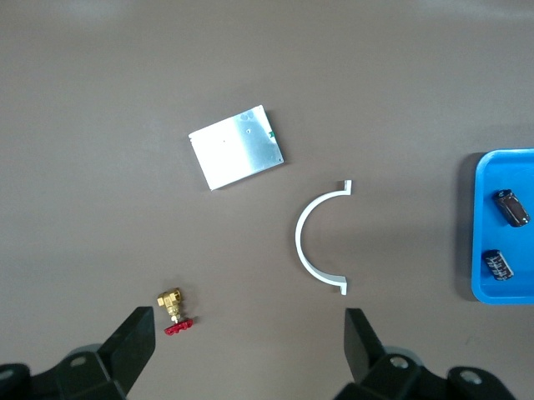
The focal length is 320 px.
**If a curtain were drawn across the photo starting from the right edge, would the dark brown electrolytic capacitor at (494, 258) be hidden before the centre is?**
Yes

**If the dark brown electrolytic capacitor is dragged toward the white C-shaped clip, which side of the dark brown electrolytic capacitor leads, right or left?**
Left

